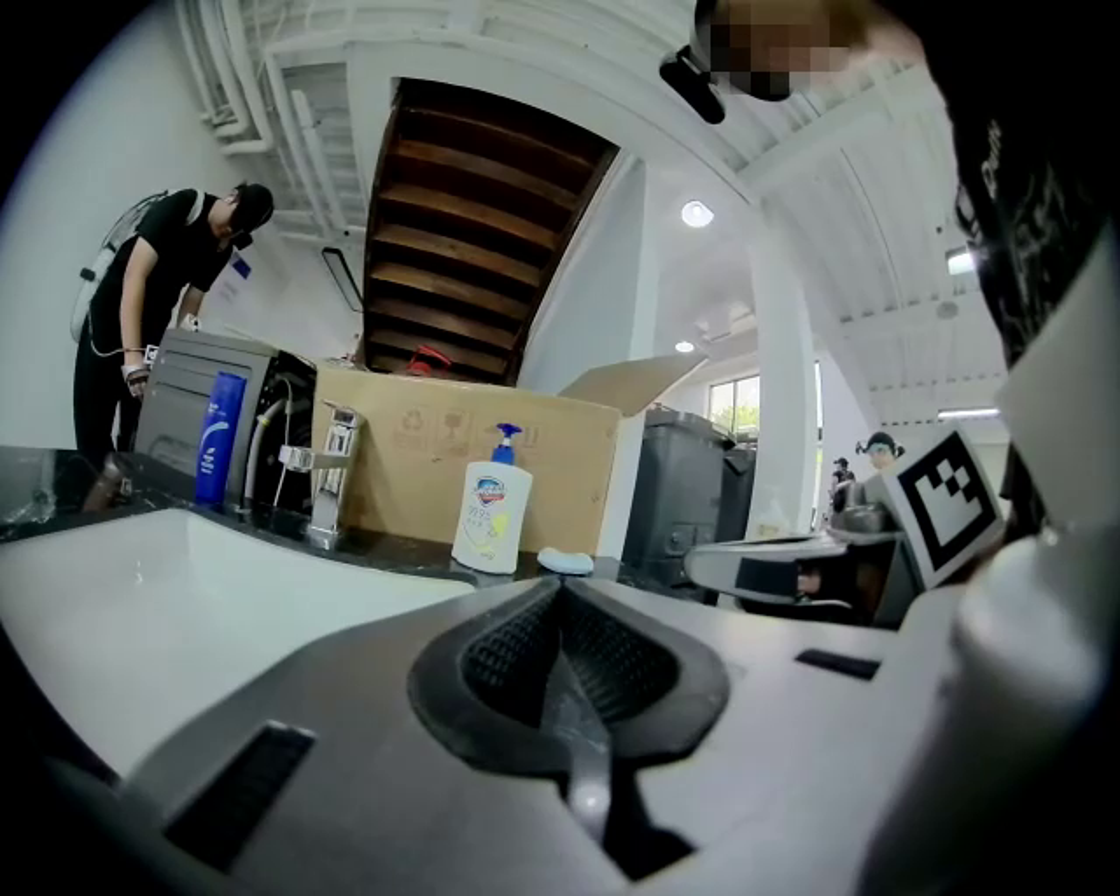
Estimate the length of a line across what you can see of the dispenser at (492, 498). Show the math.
Real span ≈ 8.6 cm
Endpoints: (463, 493), (525, 504)
Span in the image = sqrt((525 - 463)^2 + (504 - 493)^2) = 63 px
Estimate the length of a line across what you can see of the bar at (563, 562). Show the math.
Real span ≈ 8.9 cm
Endpoints: (537, 558), (594, 568)
Span in the image = sqrt((594 - 537)^2 + (568 - 558)^2) = 58 px
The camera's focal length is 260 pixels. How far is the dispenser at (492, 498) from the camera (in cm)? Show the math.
Distance from the camera = focal length * real span / span in the image = 260 * 8.6 / 63 = 35.5 cm
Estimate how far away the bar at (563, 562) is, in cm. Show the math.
Distance from the camera = focal length * real span / span in the image = 260 * 8.9 / 58 = 39.9 cm
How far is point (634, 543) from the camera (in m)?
0.989
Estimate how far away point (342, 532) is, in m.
0.312
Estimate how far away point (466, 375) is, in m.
2.414
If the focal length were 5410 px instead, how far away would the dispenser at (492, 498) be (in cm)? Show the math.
Distance from the camera = focal length * real span / span in the image = 5410 * 8.6 / 63 = 738.5 cm
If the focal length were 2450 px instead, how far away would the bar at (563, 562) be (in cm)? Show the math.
Distance from the camera = focal length * real span / span in the image = 2450 * 8.9 / 58 = 375.9 cm
